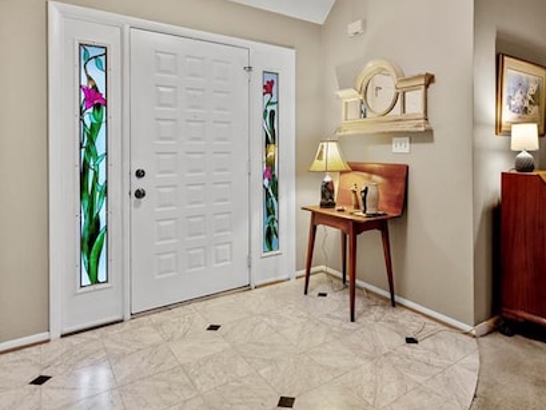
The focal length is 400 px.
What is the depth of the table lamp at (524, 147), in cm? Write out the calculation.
Edge pixels: (524, 122), (524, 172)
Real size ≈ 35.0 cm
Apparent size = 172 - 122 = 50 px
Depth = focal length × real size / apparent size = 400 × 35.0 / 50 = 280.0 cm
